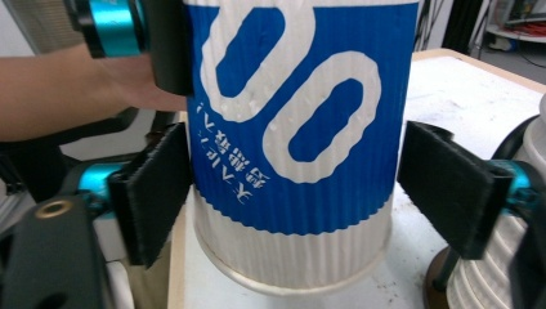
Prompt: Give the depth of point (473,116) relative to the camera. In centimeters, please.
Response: 37.3

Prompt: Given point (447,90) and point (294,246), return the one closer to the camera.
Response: point (294,246)

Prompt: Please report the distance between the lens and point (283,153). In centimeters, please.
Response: 7.4

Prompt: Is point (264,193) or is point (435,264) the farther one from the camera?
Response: point (435,264)

